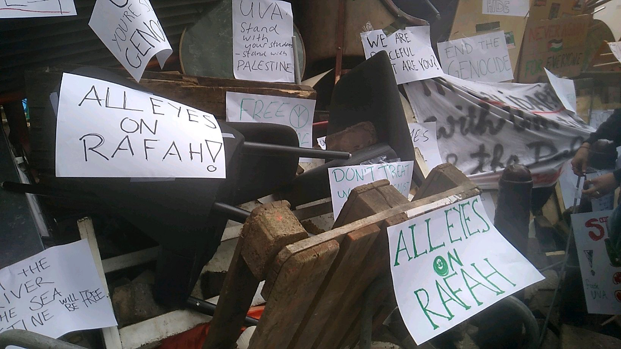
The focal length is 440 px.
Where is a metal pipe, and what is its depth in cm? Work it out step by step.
Pixel: (290, 150)
Endpoints: (243, 146), (350, 155)
Size in pixels = √((350 - 243)² + (155 - 146)²) = 107 px
Physical size ≈ 25.1 cm
Depth = focal length × physical size / size in pixels = 440 × 25.1 / 107 = 103.2 cm
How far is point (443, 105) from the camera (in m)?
1.953
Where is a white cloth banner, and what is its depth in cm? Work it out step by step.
Pixel: (498, 127)
Endpoints: (410, 103), (578, 146)
Size in pixels = √((578 - 410)² + (146 - 103)²) = 173 px
Physical size ≈ 80.8 cm
Depth = focal length × physical size / size in pixels = 440 × 80.8 / 173 = 205.5 cm
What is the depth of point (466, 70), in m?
2.055
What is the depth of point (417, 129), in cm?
178.2
